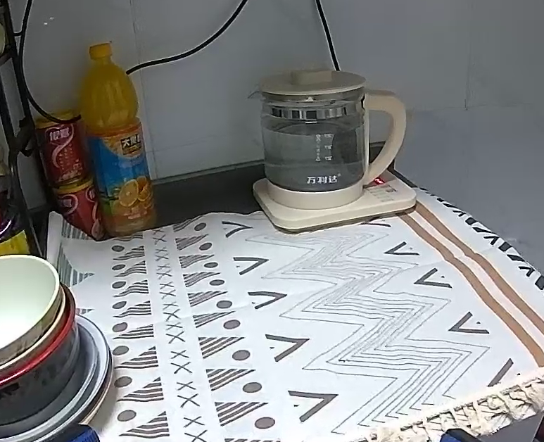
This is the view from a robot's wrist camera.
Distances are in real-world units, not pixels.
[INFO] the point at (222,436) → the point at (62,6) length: 59 centimetres.
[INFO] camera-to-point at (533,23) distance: 88 centimetres.
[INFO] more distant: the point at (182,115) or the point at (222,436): The point at (182,115).
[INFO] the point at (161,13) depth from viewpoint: 70 centimetres.
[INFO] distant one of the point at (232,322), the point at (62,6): The point at (62,6).
